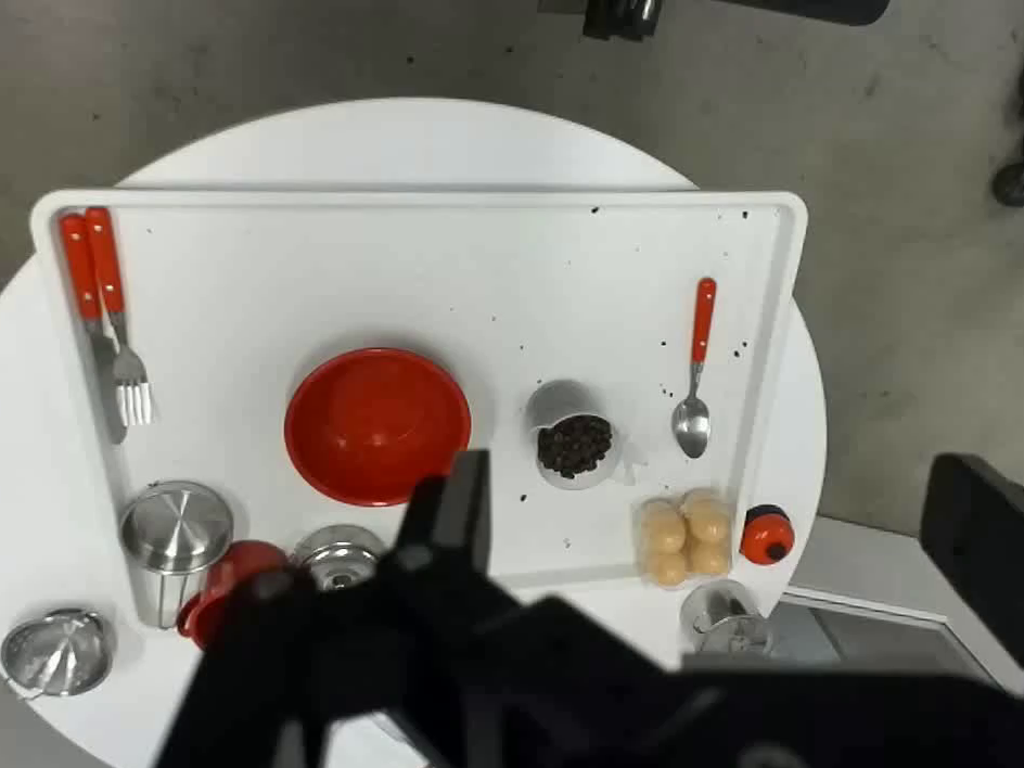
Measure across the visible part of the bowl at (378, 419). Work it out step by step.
Physical span ≈ 16.0 cm
Edges: (300, 473), (450, 376)
Span in pixels = sqrt((450 - 300)^2 + (473 - 376)^2) = 179 px
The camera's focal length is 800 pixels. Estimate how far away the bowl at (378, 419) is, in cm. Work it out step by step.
Depth = focal length * physical span / span in pixels = 800 * 16.0 / 179 = 71.5 cm
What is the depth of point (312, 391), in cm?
70.9
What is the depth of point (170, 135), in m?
1.32
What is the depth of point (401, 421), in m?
0.76
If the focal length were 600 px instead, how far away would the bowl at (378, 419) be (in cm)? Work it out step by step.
Depth = focal length * physical span / span in pixels = 600 * 16.0 / 179 = 53.6 cm
